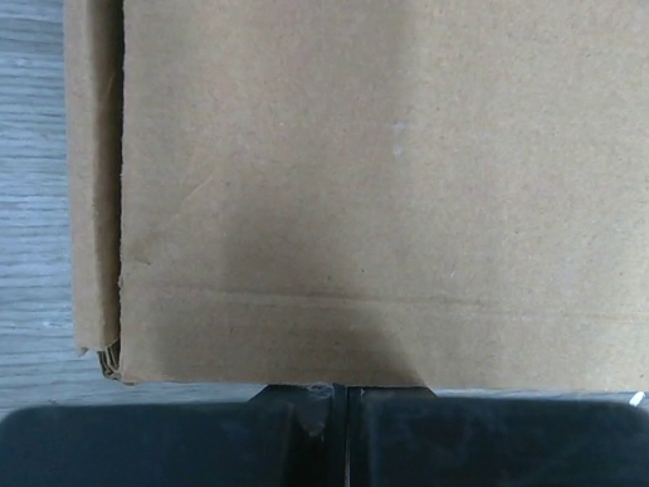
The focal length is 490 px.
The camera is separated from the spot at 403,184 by 8.8 centimeters.
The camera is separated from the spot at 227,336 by 8.8 centimeters.
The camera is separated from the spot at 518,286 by 9.1 centimeters.
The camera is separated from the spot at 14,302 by 13.6 centimeters.
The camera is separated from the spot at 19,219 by 13.2 centimeters.
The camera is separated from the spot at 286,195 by 8.7 centimeters.
